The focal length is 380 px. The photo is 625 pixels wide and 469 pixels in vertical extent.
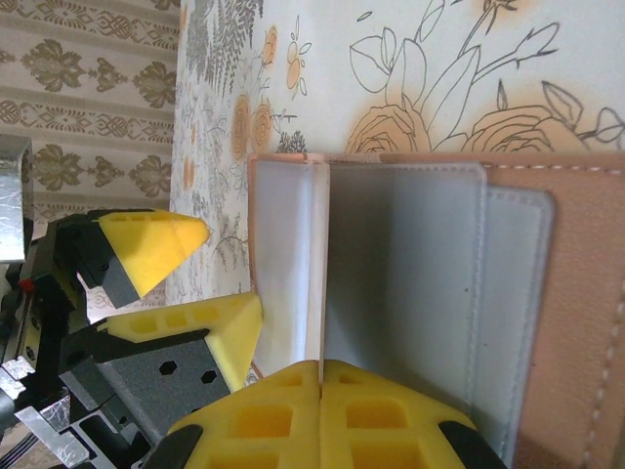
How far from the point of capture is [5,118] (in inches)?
20.40

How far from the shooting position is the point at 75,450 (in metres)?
0.15

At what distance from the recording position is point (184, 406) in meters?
0.14

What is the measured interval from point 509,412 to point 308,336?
3.22 inches

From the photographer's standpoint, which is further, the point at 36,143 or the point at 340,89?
the point at 36,143

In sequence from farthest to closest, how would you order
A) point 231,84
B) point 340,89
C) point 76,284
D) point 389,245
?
point 231,84
point 76,284
point 340,89
point 389,245

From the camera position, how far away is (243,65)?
0.744 ft

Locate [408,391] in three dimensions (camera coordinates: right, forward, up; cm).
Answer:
(1.8, 7.4, -3.1)

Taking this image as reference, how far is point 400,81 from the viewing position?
0.10m

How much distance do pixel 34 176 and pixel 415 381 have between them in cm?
64.3

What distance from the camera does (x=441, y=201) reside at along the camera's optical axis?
78 mm

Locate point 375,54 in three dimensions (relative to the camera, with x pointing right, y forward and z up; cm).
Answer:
(1.7, 10.7, 5.1)

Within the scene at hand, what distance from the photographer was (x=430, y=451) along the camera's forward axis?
0.186 feet

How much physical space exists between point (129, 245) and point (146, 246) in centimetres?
1.0

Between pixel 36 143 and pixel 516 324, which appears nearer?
pixel 516 324

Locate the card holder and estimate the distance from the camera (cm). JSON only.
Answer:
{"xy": [439, 293], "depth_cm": 7.9}

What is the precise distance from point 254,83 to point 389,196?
0.14 metres

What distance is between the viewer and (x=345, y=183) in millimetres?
114
